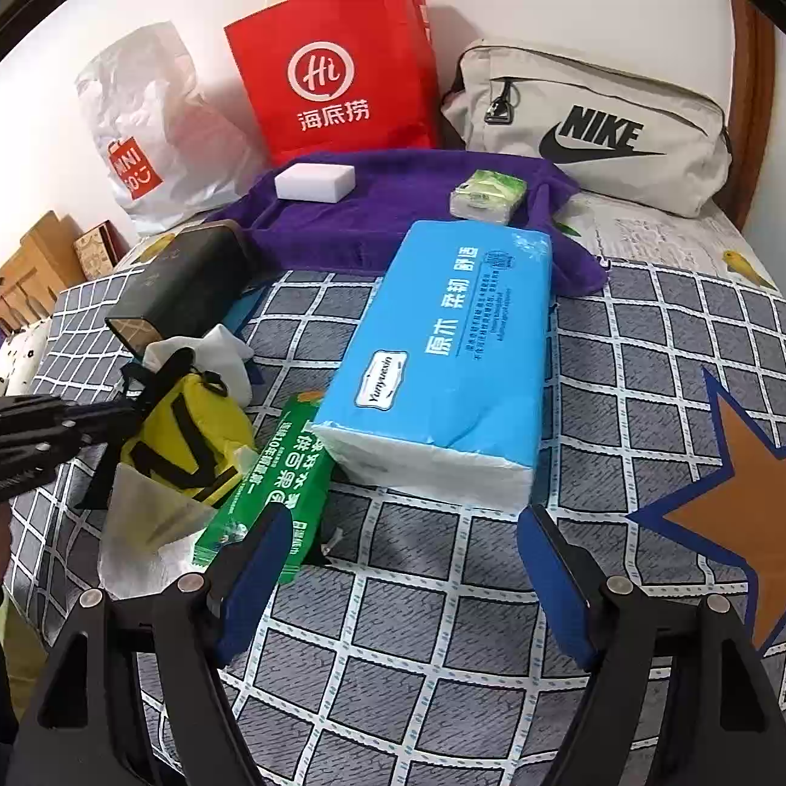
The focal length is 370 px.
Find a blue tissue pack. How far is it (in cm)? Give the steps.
Location: (451, 356)
Opposite edges: (349, 342), (549, 376)
Span in the image = sqrt((549 - 349)^2 + (376 - 342)^2) = 203 px
True span ≈ 8.6 cm
Depth = focal length * true span / span in the image = 370 * 8.6 / 203 = 15.7 cm
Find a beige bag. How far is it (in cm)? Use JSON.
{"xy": [591, 133], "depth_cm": 27.0}
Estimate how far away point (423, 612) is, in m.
0.145
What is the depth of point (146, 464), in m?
0.176
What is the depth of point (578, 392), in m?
0.190
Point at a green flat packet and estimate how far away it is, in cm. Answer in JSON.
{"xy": [271, 490], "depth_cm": 15.6}
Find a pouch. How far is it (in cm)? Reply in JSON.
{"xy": [198, 424], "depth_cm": 18.1}
